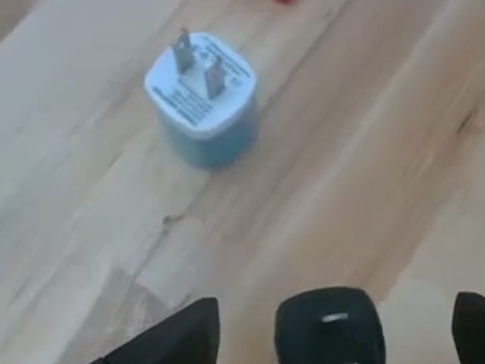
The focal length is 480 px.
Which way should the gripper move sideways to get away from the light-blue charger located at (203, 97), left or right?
Right
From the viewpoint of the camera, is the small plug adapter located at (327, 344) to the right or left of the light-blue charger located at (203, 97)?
Right
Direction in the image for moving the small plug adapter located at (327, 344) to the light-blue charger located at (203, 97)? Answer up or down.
Up
